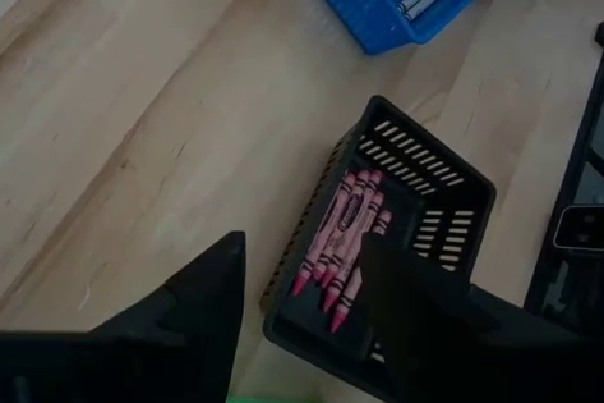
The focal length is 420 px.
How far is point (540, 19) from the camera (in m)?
0.41
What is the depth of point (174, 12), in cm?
26.9
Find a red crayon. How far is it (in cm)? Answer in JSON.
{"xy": [340, 310], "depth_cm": 27.1}
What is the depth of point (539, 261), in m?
0.36
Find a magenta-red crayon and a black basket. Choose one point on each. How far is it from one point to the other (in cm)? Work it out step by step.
Magenta-red crayon: at (349, 214), depth ≈ 28.5 cm
Black basket: at (439, 195), depth ≈ 30.0 cm
Offset in the image plane ≈ 7.0 cm
Depth offset = 30.0 - 28.5 = 1.5 cm
Straight-line distance = sqrt(offset in the image plane^2 + depth offset^2) = sqrt(7.0^2 + 1.5^2) = 7.2 cm
